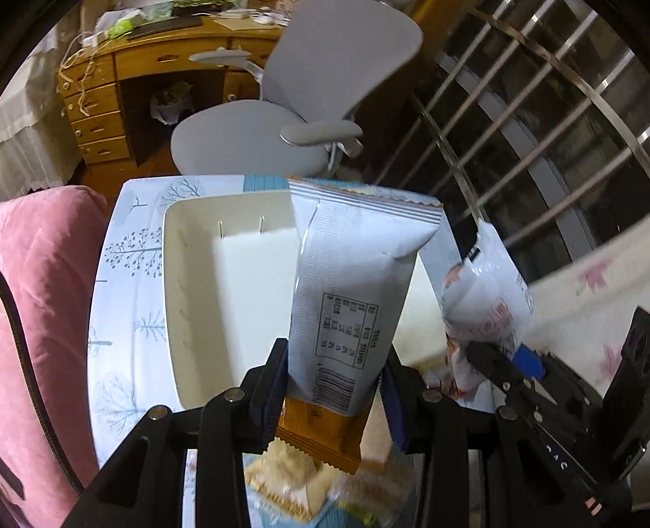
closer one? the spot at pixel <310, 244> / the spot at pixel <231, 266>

The spot at pixel <310, 244>

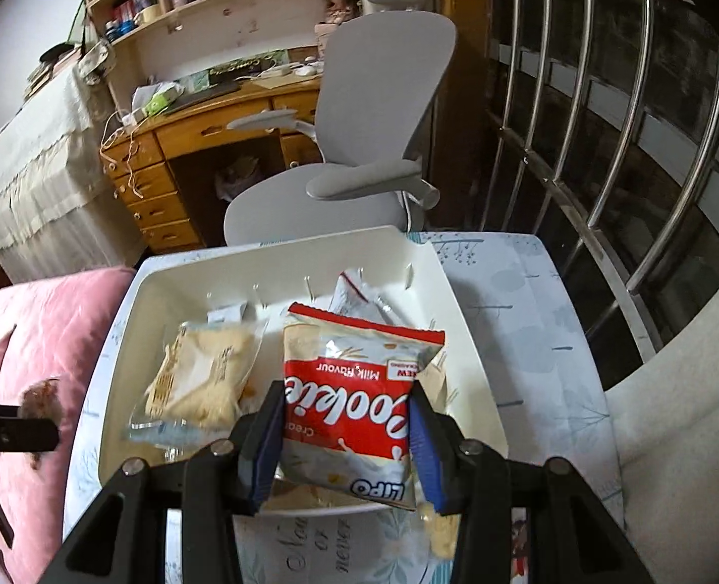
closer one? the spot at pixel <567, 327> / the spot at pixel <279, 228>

The spot at pixel <567, 327>

